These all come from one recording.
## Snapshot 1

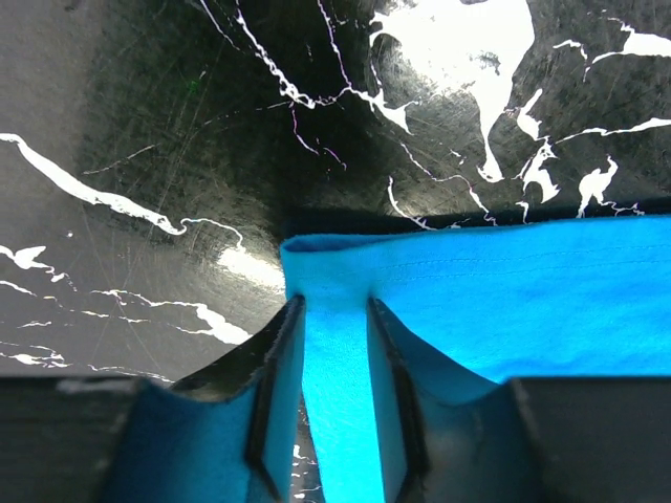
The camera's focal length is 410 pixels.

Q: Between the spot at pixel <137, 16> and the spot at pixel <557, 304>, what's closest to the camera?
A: the spot at pixel <137, 16>
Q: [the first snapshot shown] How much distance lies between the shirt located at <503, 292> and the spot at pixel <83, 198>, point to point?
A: about 5.6 inches
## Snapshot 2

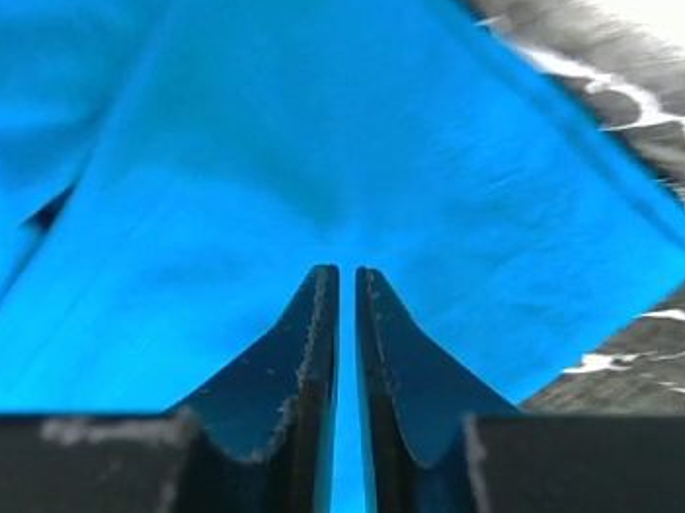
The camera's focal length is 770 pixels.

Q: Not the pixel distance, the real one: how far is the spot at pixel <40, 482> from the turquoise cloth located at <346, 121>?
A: about 4.5 inches
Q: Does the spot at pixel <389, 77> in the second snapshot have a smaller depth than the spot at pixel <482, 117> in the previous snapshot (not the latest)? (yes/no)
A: no
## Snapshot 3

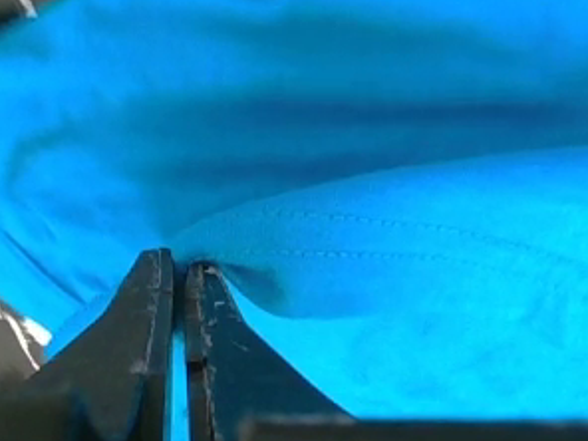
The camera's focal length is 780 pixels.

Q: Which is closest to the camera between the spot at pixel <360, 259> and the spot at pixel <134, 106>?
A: the spot at pixel <360, 259>
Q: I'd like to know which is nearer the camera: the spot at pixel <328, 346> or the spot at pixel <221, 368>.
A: the spot at pixel <221, 368>
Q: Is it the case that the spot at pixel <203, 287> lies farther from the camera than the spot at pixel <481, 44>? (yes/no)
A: no
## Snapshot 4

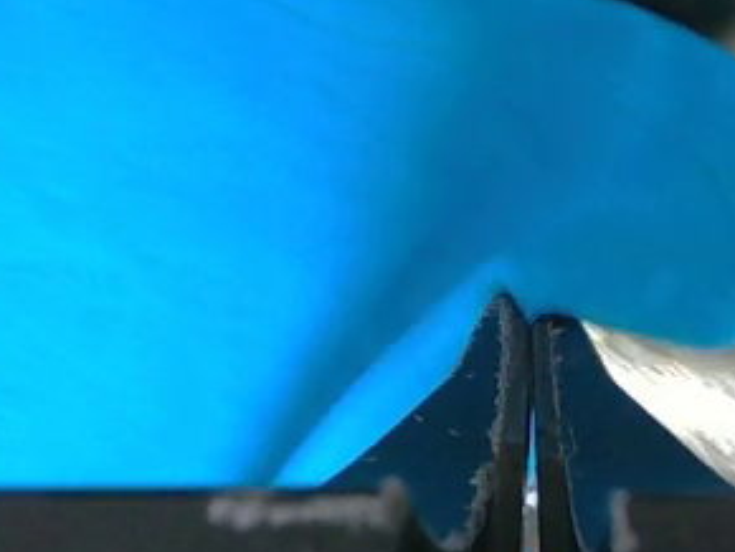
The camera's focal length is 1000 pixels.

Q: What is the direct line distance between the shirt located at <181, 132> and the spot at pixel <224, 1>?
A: about 1.3 inches
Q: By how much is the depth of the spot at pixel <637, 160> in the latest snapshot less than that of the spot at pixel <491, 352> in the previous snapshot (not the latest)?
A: 1.0 inches
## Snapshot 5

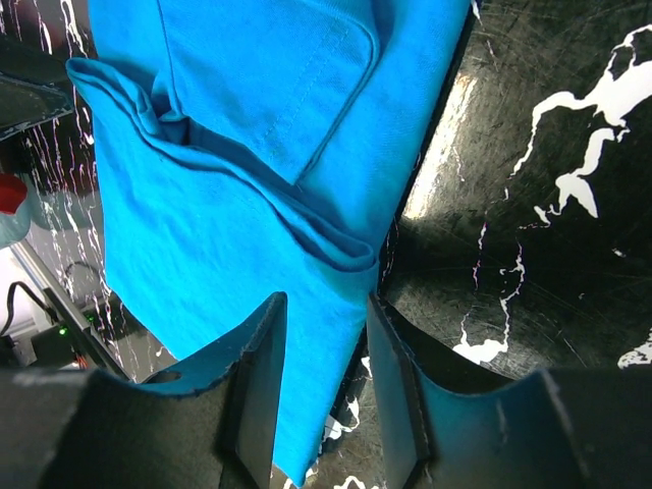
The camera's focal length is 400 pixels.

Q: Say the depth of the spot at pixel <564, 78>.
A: about 3.9 inches
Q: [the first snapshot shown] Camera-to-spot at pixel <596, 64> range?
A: about 4.1 inches
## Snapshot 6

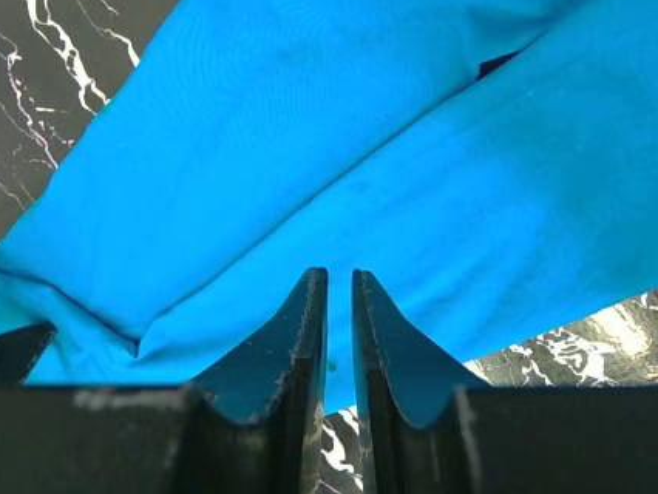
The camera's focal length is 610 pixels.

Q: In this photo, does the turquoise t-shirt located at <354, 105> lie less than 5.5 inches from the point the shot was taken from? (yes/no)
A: no
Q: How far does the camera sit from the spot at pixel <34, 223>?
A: about 16.7 inches
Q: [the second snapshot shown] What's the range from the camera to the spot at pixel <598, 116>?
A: about 5.6 inches
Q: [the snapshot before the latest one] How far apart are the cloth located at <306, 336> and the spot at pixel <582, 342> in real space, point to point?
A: about 4.3 inches
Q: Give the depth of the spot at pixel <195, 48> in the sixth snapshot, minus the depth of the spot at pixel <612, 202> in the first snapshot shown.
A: 6.1 inches
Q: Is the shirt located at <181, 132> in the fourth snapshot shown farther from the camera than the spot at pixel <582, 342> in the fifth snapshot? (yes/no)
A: yes
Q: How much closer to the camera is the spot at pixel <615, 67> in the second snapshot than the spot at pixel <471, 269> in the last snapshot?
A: 5.2 inches
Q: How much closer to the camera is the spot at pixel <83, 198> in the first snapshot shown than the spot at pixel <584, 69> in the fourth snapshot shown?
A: 2.0 inches
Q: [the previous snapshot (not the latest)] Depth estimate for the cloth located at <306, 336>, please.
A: about 7.3 inches
